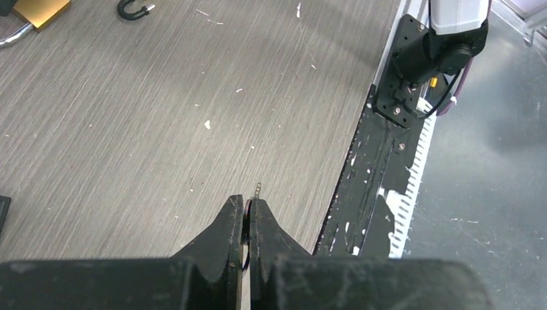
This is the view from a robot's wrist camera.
[request] Range to the spot at (32, 203)?
[reply] 12.7in.
[request] Compared with the spot at (514, 175), is the spot at (38, 94) closer to the camera? (yes/no)
[reply] Yes.
[request] Do you think the spot at (235, 111) or the spot at (428, 200) is closer to the camera?
[reply] The spot at (235, 111).
[request] Which one is closer up, the spot at (150, 28) or the spot at (409, 132)?
[reply] The spot at (150, 28).
[request] Find the real distance, not the image one, between the spot at (235, 111) and the spot at (514, 175).
[reply] 20.4in.
